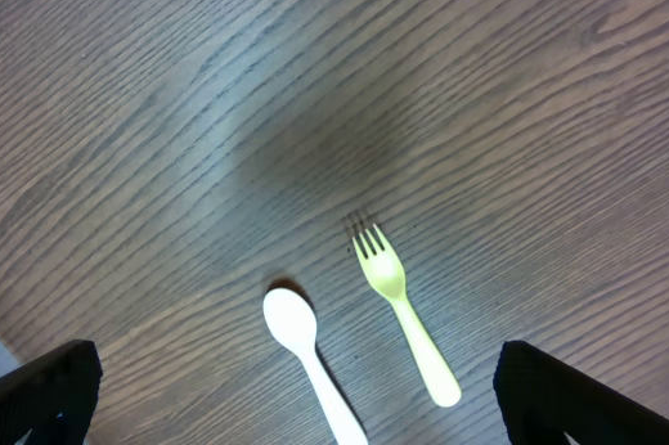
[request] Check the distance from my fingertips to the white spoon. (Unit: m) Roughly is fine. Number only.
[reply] 0.20
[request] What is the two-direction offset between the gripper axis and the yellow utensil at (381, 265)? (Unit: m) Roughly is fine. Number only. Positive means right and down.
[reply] (+0.06, +0.08)
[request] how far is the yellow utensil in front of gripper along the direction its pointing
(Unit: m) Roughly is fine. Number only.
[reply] 0.17
